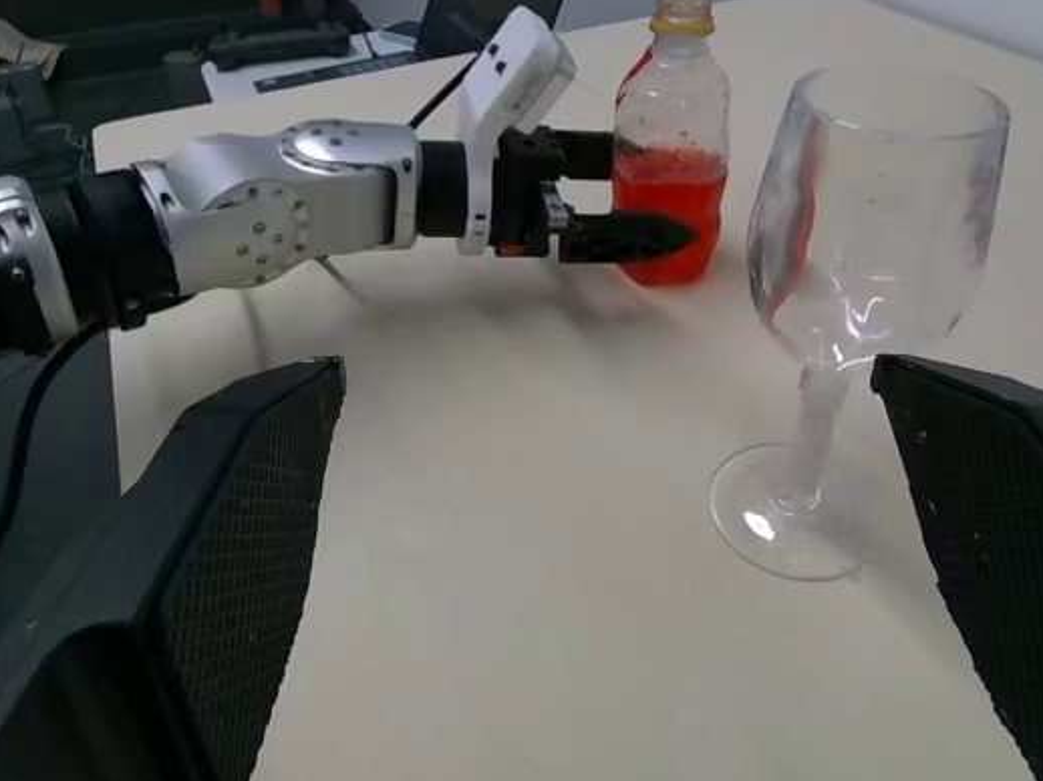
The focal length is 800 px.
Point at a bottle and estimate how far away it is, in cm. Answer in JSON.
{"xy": [675, 95], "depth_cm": 38.0}
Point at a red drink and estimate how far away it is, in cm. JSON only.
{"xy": [675, 184], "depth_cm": 39.9}
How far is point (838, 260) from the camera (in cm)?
22.7
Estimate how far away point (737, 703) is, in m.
0.262
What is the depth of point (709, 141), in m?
0.391
